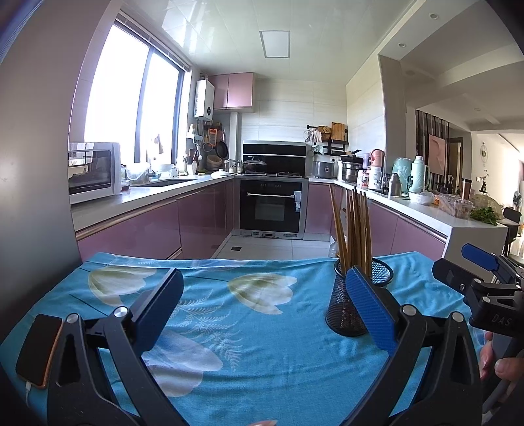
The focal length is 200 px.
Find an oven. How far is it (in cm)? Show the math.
Location: (271, 206)
Opposite edges: (239, 204), (305, 209)
Apparent size = √((305 - 239)² + (209 - 204)²) = 66 px
Actual size ≈ 82.8 cm
Distance from the camera = focal length × actual size / apparent size = 200 × 82.8 / 66 = 250.9 cm
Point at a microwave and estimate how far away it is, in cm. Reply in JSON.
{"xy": [93, 166], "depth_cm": 61.5}
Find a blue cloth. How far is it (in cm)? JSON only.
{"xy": [248, 349], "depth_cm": 22.0}
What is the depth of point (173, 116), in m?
2.128
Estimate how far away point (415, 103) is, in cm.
236.7
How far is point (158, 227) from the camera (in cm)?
93.2
